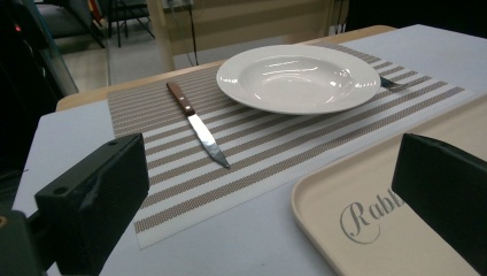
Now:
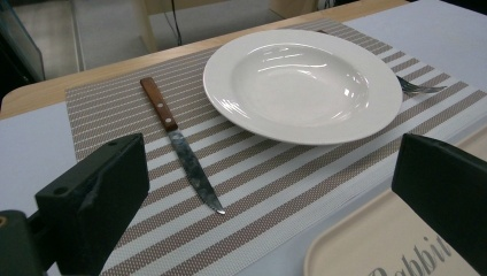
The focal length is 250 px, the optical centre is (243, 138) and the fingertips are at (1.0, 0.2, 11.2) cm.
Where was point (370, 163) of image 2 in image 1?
[355, 136]
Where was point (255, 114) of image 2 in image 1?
[258, 100]
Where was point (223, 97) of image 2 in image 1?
[232, 88]
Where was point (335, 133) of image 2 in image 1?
[322, 108]
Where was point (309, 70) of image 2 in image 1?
[303, 72]
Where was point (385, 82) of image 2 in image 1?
[366, 74]
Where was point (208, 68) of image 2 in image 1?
[221, 71]
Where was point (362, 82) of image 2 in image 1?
[347, 75]
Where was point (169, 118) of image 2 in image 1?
[188, 106]
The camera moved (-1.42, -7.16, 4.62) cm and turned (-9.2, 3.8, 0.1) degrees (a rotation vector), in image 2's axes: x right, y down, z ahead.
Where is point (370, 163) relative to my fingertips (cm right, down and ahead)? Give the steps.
In image 1: (355, 136)
Lens distortion: small
Without the rotation = (355, 136) rotated by (9.2, -3.8, -0.1) degrees = (337, 96)
Disparity in y = 96 - 163 = -67 px
Pixels from centre = 96 - 138 = -42 px
Depth = (focal length · move down - pixels from centre · move ahead) / disparity = (250 · (-7.16) - (-42) · 4.62) / (-67) = (-1790 - (-194.04)) / (-67) = -1595.96 / (-67) = 23.8 cm
Right of the camera = (x - centre x) · depth / focal length = (370 - 243) · 23.8 / 250 = 12.1 cm
Down from the camera = (y - centre y) · depth / focal length = (163 - 138) · 23.8 / 250 = 2.4 cm
From the fingertips = (right, down, depth) - fingertips = (12.1, 2.4, 23.8) - (1.0, 0.2, 11.2) = (11.1, 2.2, 12.6) cm
Between the fingers? no
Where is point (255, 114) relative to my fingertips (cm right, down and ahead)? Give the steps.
In image 1: (258, 100)
Lens distortion: small
Without the rotation = (258, 100) rotated by (9.2, -3.8, -0.1) degrees = (242, 58)
Disparity in y = 58 - 114 = -56 px
Pixels from centre = 58 - 138 = -80 px
Depth = (focal length · move down - pixels from centre · move ahead) / disparity = (250 · (-7.16) - (-80) · 4.62) / (-56) = (-1790 - (-369.6)) / (-56) = -1420.4 / (-56) = 25.4 cm
Right of the camera = (x - centre x) · depth / focal length = (255 - 243) · 25.4 / 250 = 1.2 cm
Down from the camera = (y - centre y) · depth / focal length = (114 - 138) · 25.4 / 250 = -2.4 cm
From the fingertips = (right, down, depth) - fingertips = (1.2, -2.4, 25.4) - (1.0, 0.2, 11.2) = (0.2, -2.6, 14.2) cm
Between the fingers? no
